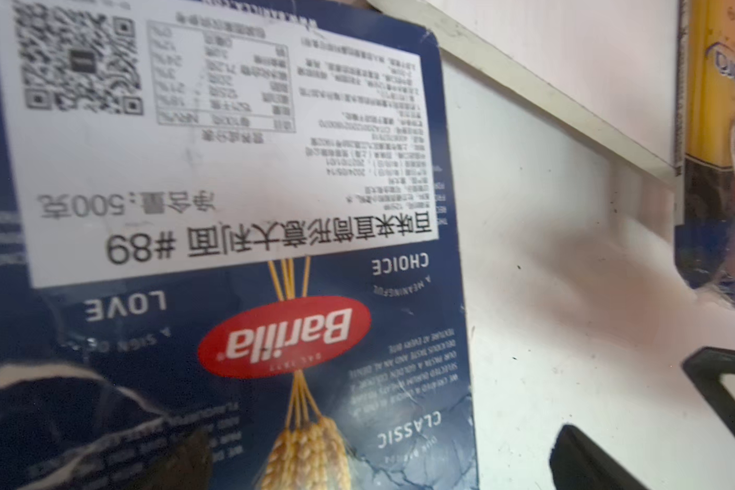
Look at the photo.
Tell me how much farther the gripper must advance to line up with the wide Barilla box at (182, 129).
A: 2cm B: 3cm
B
What translation, sideways and vertical only, points the jaws at the wide Barilla box at (182, 129)?
A: left 5cm; down 7cm B: left 5cm; up 7cm C: right 5cm; up 7cm D: right 5cm; down 7cm
B
